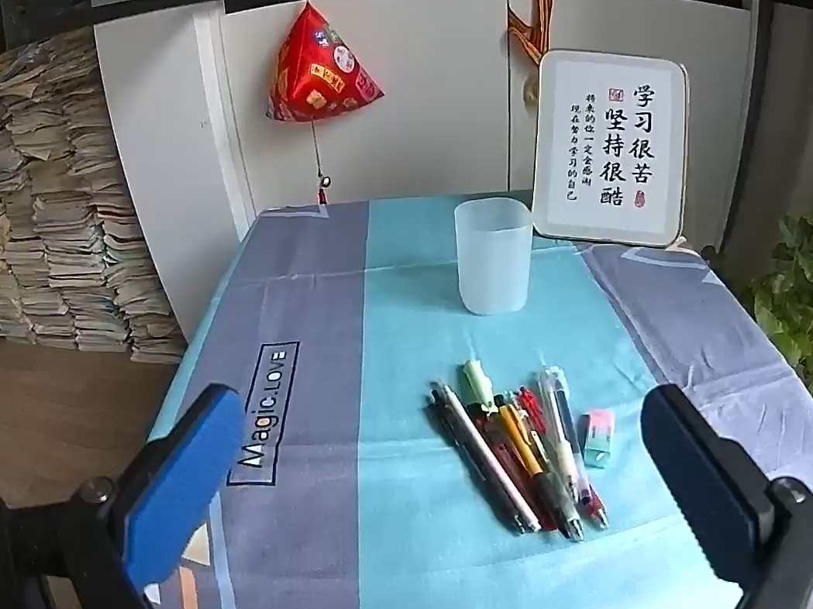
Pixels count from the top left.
In the horizontal range covered by the upright frosted plastic cup seen at (496, 256) and the red hanging ornament seen at (323, 66), is the upright frosted plastic cup seen at (496, 256) at the left or right end? Right
If a tracker's offset is estimated x minus true x (rightward positive), and it put the estimate on the red hanging ornament seen at (323, 66) when the truth was the upright frosted plastic cup seen at (496, 256), is the offset positive or negative? Negative
If the two vertical halves of the frame changed places, would the framed calligraphy sign seen at (610, 145) be found to the right of the centre line? No
Should I tell someone to clear more table space for the framed calligraphy sign seen at (610, 145) than for the upright frosted plastic cup seen at (496, 256)? Yes
Panning which way, right or left, would be sensible if you want the framed calligraphy sign seen at (610, 145) centred in the shot? Right
